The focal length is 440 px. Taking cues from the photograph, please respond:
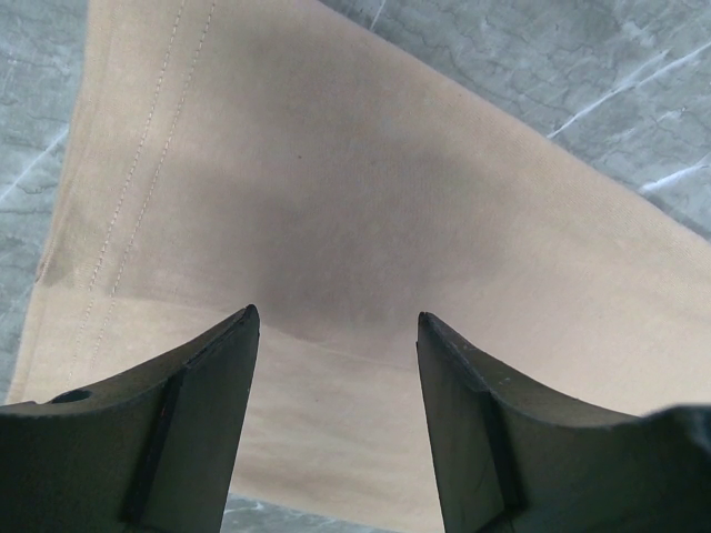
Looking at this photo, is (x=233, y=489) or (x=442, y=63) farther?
(x=233, y=489)

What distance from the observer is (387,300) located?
0.182 m

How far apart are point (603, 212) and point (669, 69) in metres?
0.053

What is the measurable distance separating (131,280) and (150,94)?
69mm

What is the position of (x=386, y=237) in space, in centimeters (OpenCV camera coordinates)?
(1.2, -1.2, 16.6)

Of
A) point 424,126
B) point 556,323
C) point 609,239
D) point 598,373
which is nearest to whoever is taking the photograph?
point 424,126

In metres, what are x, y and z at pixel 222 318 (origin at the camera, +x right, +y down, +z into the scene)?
(-0.053, 0.020, 0.176)

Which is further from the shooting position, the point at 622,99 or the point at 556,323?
the point at 556,323

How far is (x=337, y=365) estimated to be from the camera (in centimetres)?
19.7

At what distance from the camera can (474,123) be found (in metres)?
0.148

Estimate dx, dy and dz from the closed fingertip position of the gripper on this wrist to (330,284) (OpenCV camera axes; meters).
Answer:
(-0.003, -0.011, 0.025)

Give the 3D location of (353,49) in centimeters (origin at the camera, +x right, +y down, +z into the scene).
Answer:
(0.0, -6.7, 13.1)

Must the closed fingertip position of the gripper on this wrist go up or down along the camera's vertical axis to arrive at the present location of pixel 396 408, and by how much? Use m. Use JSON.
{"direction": "down", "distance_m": 0.052}

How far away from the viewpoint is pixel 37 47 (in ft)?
0.398

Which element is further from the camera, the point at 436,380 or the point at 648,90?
the point at 648,90

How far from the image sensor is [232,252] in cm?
16.2

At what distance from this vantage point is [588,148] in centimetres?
15.8

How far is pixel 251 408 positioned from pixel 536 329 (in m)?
0.138

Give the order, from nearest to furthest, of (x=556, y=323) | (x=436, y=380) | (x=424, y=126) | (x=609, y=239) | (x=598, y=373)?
1. (x=436, y=380)
2. (x=424, y=126)
3. (x=609, y=239)
4. (x=556, y=323)
5. (x=598, y=373)

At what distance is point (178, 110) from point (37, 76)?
0.129 ft

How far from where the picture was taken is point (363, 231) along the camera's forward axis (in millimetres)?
164

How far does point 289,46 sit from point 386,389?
0.499ft

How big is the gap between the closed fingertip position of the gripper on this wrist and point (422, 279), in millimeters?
47

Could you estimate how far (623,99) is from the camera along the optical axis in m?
0.150

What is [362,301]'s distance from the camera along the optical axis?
18.0cm

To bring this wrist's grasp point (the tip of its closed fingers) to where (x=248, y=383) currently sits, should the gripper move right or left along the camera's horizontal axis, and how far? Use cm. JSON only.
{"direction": "left", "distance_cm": 2.7}
